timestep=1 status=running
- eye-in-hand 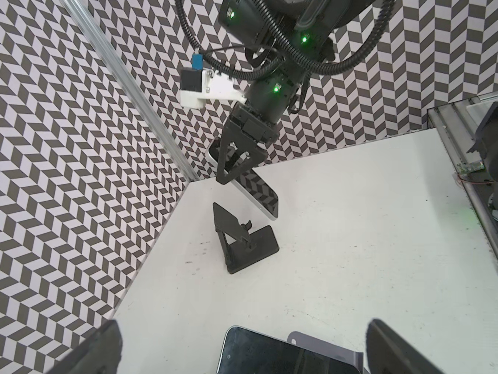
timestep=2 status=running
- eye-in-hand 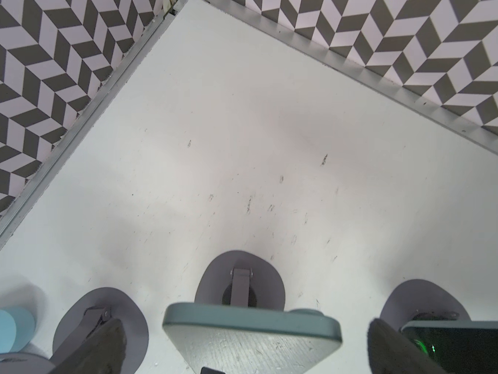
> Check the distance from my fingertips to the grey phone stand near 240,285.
13.4 cm
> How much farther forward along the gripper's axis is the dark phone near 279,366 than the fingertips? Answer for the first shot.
8.7 cm
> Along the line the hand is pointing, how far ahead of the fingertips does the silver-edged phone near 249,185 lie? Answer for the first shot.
26.6 cm
